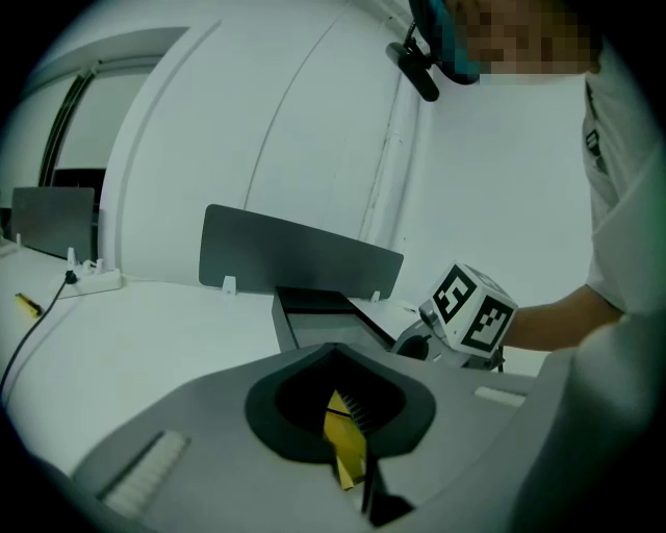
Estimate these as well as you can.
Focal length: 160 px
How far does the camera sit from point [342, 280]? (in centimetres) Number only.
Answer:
60.6
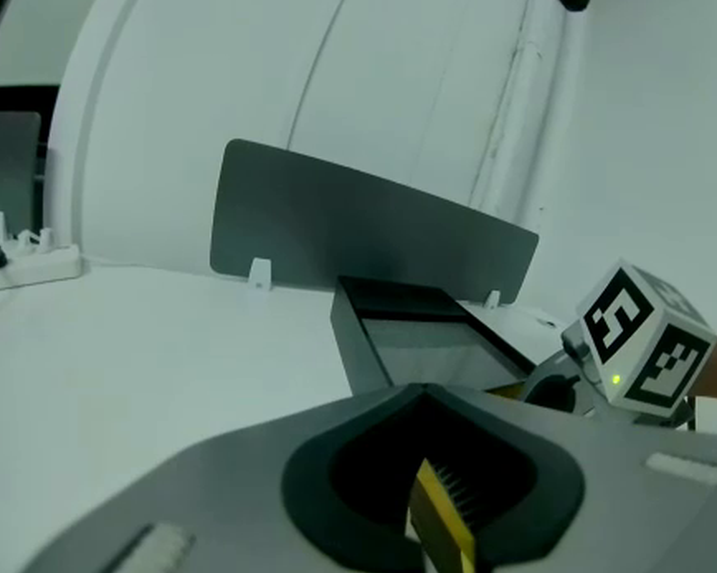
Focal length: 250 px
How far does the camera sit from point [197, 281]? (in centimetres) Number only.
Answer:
43.6
